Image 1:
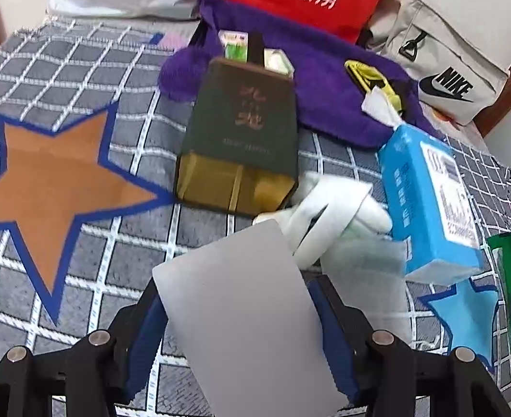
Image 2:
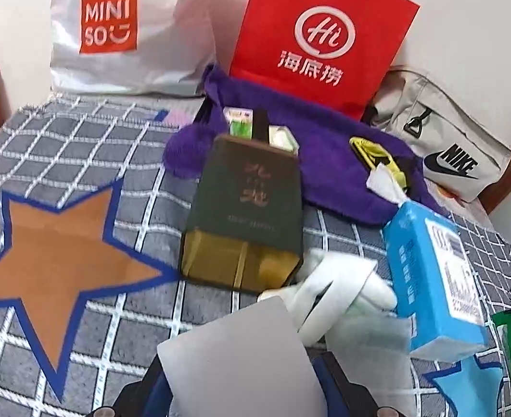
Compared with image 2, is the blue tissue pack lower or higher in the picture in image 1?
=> Higher
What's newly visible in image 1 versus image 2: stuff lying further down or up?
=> Down
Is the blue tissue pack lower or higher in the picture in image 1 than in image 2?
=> Higher
